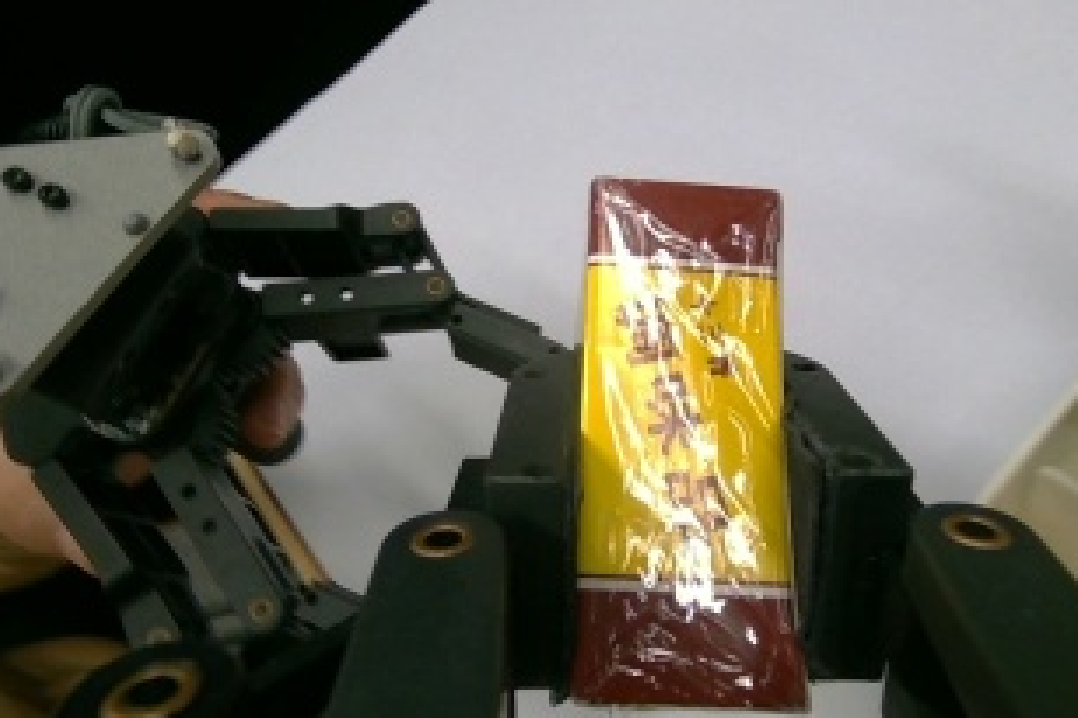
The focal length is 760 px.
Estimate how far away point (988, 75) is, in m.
0.36
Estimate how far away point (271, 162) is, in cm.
54.9
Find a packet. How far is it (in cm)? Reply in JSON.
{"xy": [684, 446], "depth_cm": 9.1}
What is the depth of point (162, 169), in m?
0.14
